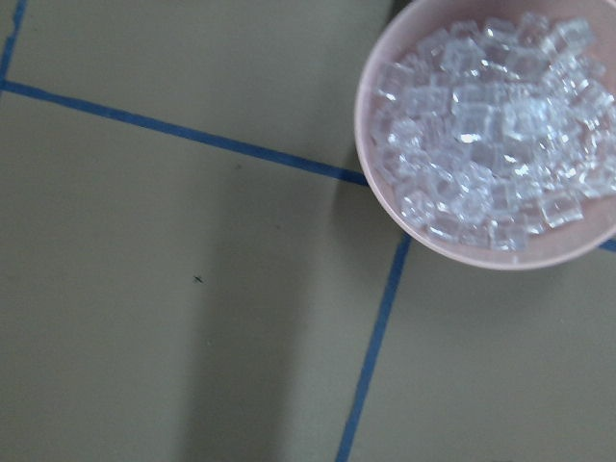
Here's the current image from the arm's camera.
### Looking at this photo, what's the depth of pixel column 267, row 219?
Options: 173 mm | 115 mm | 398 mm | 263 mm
398 mm

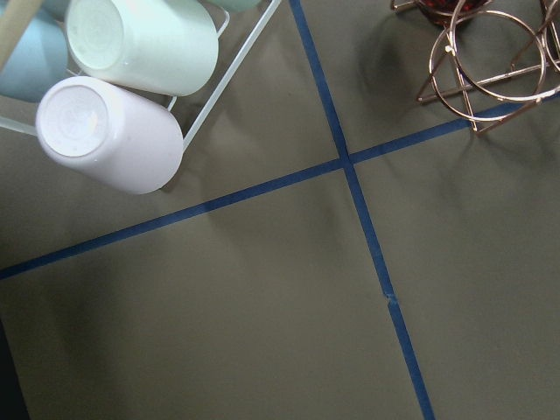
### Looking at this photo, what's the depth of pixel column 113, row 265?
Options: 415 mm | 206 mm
415 mm

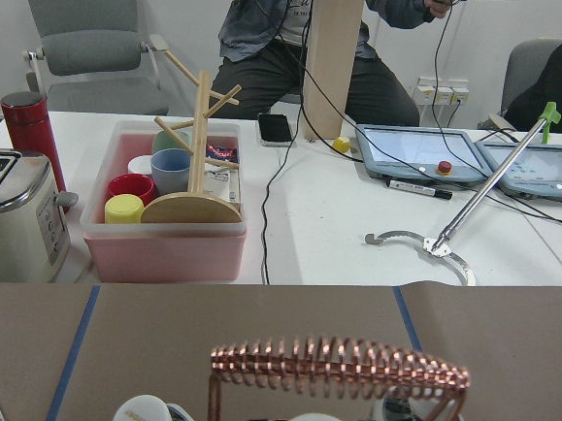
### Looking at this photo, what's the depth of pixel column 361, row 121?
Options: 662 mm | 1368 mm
1368 mm

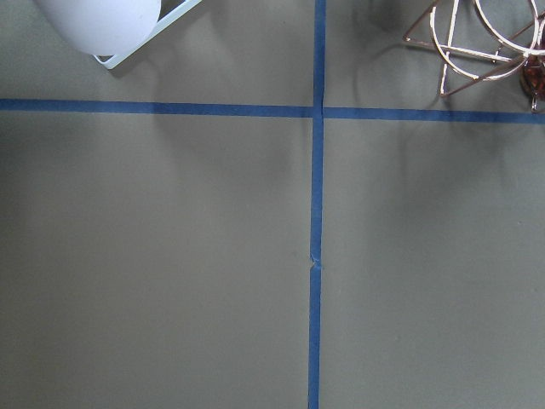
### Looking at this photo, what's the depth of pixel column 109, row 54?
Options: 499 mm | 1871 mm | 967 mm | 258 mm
258 mm

